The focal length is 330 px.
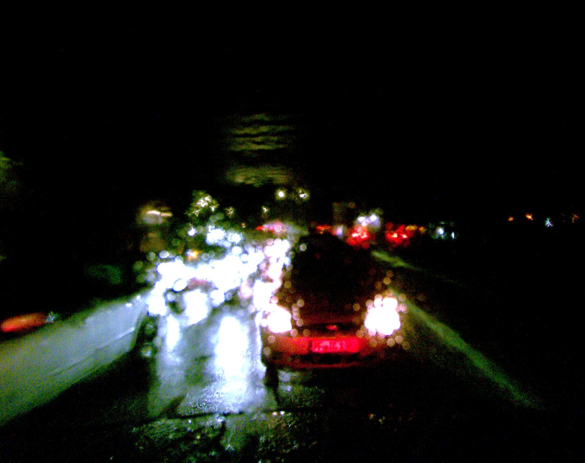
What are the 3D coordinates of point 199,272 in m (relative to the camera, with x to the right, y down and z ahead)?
(-2.22, 1.01, 8.49)

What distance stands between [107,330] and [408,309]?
5.10 metres

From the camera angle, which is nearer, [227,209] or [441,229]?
[441,229]

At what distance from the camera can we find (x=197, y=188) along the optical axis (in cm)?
2468

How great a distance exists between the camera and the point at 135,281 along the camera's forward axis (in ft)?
15.3

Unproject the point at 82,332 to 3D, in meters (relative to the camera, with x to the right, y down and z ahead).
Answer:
(-1.98, 0.97, 3.45)

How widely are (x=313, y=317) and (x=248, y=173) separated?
16.2 meters

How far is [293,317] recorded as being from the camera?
367 cm

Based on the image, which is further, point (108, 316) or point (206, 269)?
point (206, 269)

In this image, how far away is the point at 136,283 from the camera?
4727mm

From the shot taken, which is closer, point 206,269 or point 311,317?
point 311,317

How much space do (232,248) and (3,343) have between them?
7.24 metres

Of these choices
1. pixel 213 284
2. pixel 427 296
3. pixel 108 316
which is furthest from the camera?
pixel 213 284

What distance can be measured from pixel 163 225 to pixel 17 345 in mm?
24201

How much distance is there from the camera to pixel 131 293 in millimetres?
4543

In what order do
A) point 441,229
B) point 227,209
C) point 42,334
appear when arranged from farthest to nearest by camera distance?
point 227,209 > point 441,229 > point 42,334

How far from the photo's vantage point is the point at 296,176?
64.2ft

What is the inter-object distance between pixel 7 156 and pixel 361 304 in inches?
686

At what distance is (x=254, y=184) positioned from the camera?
22637 millimetres

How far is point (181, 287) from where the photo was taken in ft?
27.5

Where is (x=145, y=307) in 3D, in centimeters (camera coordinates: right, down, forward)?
(-187, 99, 458)

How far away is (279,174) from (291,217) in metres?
50.6

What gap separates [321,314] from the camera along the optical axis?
3648 millimetres
